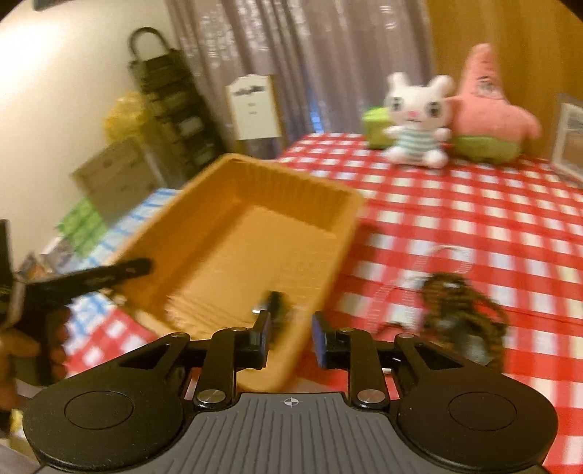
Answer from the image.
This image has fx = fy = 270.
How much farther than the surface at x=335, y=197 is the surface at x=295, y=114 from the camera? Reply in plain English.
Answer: By about 48.5 inches.
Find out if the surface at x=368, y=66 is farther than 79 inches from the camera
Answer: nope
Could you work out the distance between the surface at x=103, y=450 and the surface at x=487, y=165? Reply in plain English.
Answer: About 24.5 inches apart.
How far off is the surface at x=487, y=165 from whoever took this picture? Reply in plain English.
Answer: Depth: 16.8 inches.
